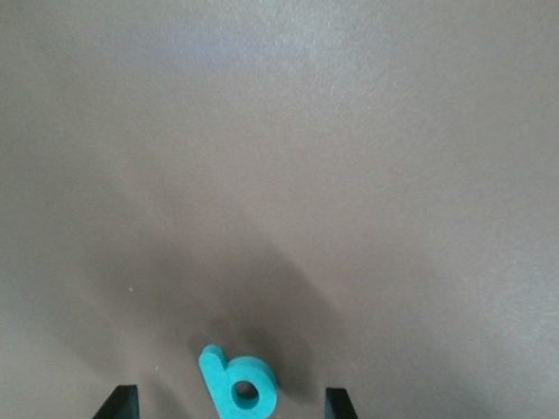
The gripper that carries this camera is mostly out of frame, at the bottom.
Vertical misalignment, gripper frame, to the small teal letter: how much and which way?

0.1 centimetres down.

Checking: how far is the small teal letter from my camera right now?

16.4 centimetres.

